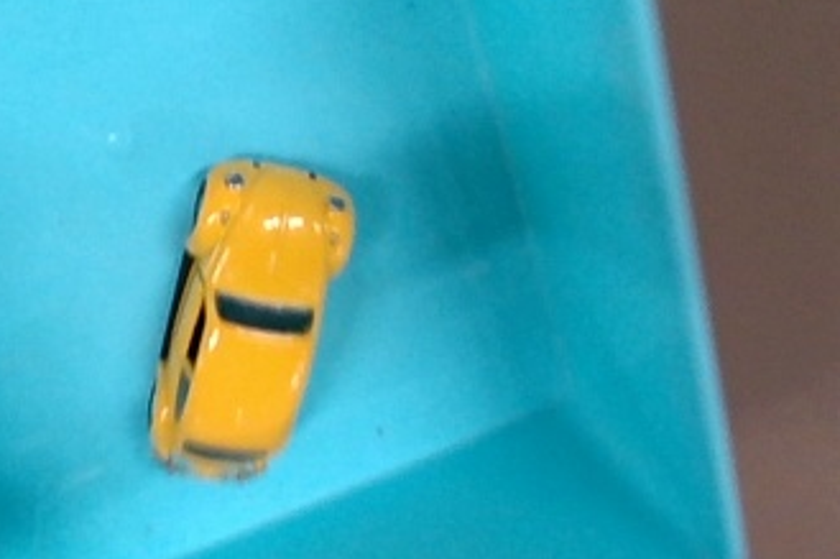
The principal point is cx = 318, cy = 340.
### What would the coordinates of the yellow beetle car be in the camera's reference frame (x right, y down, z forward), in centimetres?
(-1.3, -3.4, 29.7)

